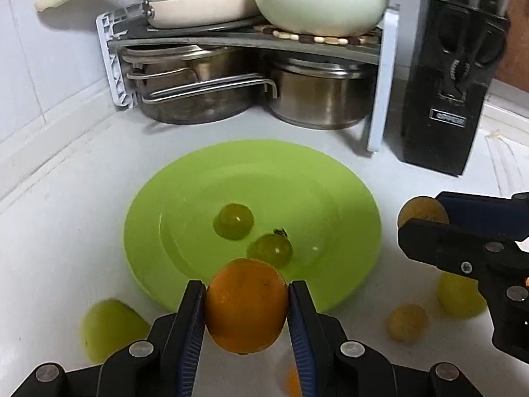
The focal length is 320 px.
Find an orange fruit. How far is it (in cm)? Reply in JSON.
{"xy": [245, 304], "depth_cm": 10.2}
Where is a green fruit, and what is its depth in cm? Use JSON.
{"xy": [109, 328], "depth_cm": 16.8}
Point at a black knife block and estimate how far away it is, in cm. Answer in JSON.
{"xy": [447, 88], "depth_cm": 27.2}
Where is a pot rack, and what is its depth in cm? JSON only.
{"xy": [124, 27], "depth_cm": 40.4}
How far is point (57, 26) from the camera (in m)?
0.34
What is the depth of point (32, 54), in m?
0.32
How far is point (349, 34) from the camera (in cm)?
28.8
